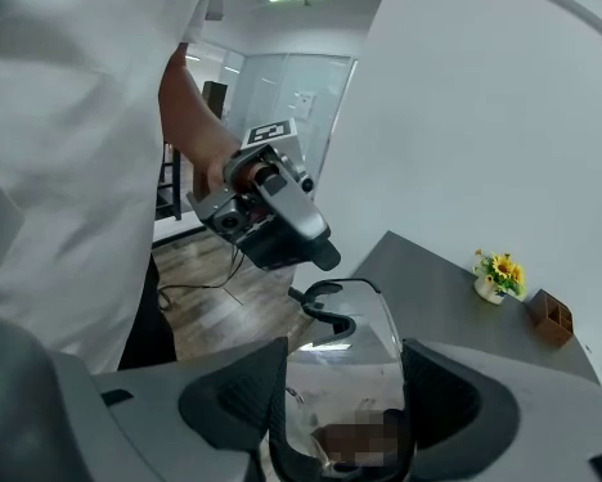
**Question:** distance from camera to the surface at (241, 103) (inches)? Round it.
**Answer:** 144 in or so.

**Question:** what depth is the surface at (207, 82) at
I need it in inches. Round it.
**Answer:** 51 in or so.

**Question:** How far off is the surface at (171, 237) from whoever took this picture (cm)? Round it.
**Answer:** Looks like 163 cm.

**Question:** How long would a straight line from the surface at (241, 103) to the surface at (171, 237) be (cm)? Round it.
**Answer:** Roughly 347 cm.

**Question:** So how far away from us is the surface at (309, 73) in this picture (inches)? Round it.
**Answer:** 105 in from the camera.

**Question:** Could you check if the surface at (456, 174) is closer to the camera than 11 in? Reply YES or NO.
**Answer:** NO

